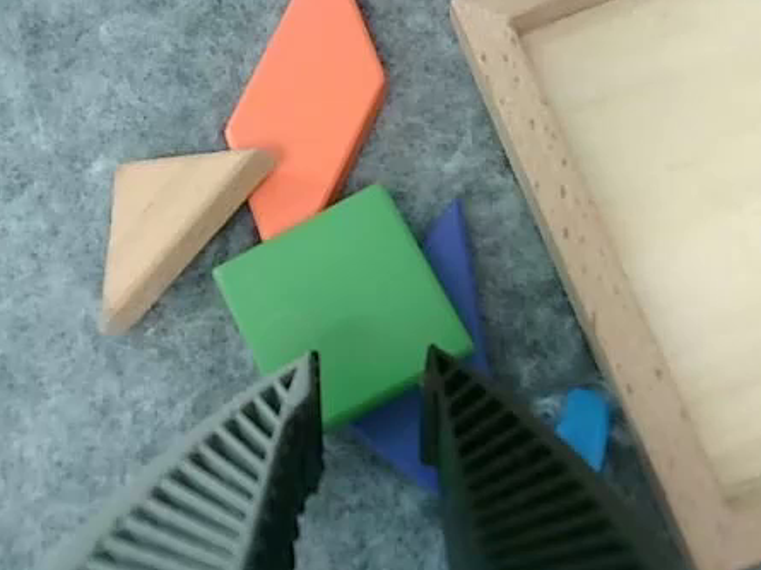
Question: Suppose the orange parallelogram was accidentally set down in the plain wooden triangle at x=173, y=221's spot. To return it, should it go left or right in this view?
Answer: right

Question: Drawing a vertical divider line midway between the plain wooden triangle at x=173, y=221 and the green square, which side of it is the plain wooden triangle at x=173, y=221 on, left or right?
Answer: left

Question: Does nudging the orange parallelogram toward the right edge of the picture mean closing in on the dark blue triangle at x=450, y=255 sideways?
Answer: yes

